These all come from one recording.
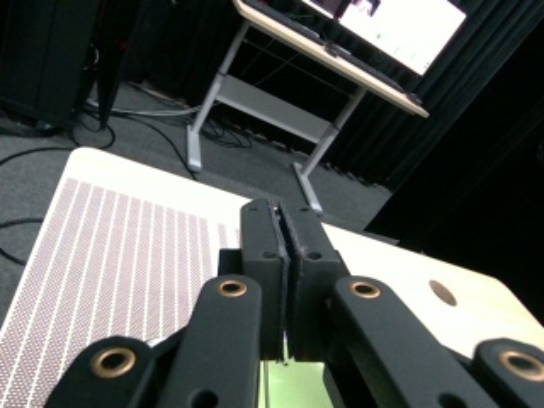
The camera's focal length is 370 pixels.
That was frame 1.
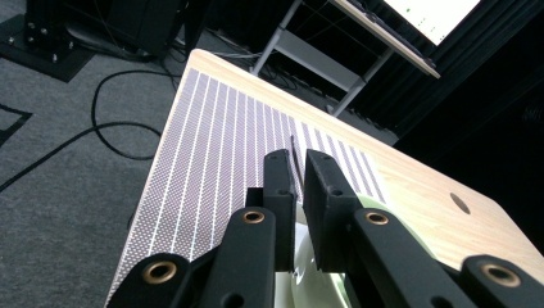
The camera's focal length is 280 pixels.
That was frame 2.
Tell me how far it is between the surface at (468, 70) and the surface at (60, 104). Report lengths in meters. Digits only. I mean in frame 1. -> 2.42
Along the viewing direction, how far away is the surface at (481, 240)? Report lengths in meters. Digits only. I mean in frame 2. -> 0.47
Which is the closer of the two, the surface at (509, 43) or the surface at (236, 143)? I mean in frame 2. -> surface at (236, 143)
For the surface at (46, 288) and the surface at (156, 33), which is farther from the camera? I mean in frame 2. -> surface at (156, 33)
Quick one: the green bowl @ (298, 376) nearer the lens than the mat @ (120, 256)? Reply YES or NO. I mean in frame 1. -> YES
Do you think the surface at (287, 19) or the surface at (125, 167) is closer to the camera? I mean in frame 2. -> surface at (125, 167)
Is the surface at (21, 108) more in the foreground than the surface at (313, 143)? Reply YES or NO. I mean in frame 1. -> YES
